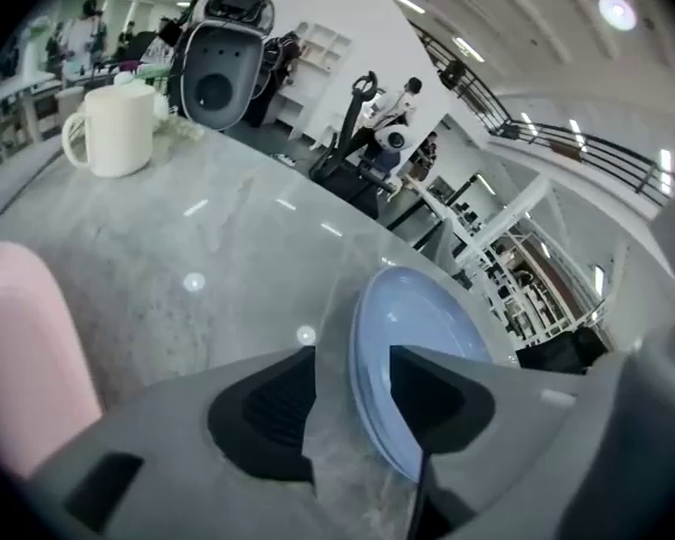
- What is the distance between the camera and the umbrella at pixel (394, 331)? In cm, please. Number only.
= Not in the image
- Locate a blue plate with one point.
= (419, 317)
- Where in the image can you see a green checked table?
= No green checked table in this image
